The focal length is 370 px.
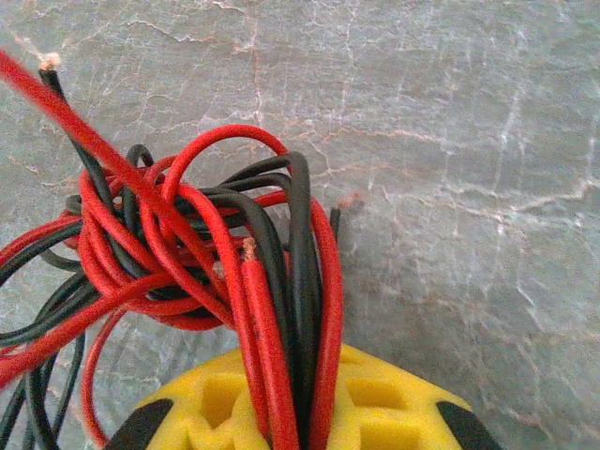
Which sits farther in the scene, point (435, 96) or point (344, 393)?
point (435, 96)

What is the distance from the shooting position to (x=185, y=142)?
0.169 metres

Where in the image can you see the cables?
[187,244]

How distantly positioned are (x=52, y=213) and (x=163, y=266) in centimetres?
17.1

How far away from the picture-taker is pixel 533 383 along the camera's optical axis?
94 millimetres

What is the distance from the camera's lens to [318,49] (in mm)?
148

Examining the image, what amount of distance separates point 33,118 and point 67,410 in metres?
0.180

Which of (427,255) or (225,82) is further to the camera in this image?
(225,82)

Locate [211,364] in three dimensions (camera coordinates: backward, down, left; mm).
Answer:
(-77, 30, 19)

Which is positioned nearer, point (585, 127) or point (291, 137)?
point (585, 127)

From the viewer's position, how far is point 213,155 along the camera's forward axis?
0.523ft

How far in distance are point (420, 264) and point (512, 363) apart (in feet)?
0.116

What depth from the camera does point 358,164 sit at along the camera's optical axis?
0.129 meters

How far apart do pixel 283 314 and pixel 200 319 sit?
36 millimetres

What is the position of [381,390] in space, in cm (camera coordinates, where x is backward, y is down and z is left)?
(-7.1, 3.3, -1.5)

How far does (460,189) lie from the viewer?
0.369ft

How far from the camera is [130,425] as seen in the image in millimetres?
56

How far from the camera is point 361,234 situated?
12.3cm
